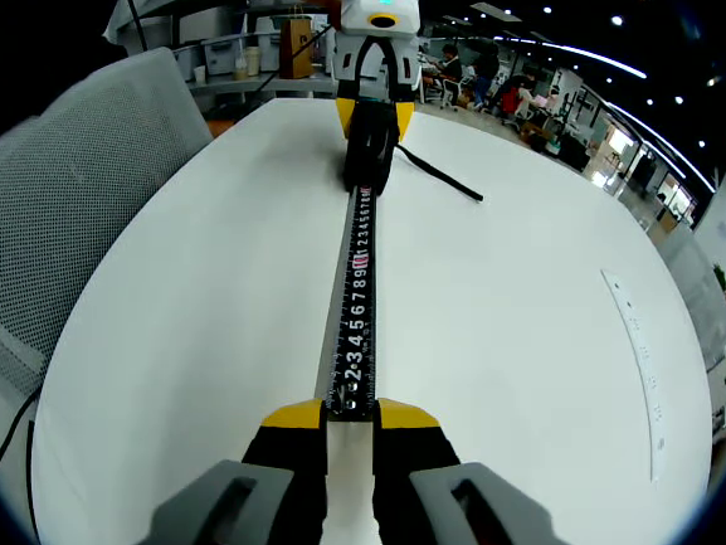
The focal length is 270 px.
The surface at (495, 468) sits 11.5 cm from the camera.
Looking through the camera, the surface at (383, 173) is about 24.1 cm away.
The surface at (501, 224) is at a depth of 27.7 cm.
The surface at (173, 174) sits 28.3 cm from the camera.
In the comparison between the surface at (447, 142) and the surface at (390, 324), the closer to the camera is the surface at (390, 324).
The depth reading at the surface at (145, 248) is 17.9 cm.
